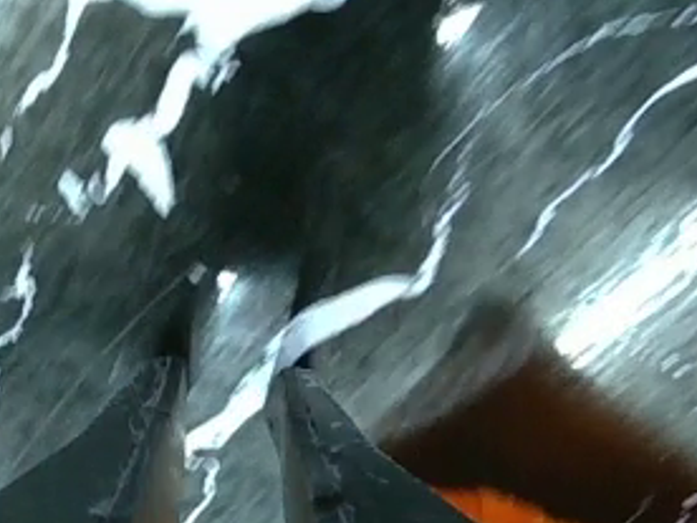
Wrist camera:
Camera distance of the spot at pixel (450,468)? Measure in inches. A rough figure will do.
6 inches
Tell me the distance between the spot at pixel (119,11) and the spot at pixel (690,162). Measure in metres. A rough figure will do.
0.08 metres
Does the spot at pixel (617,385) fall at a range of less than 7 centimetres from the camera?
no
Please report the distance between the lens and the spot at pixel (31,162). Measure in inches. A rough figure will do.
5 inches
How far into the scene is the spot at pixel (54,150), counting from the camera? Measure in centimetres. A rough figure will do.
13 centimetres
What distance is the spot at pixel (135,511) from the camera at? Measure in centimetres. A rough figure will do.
9 centimetres
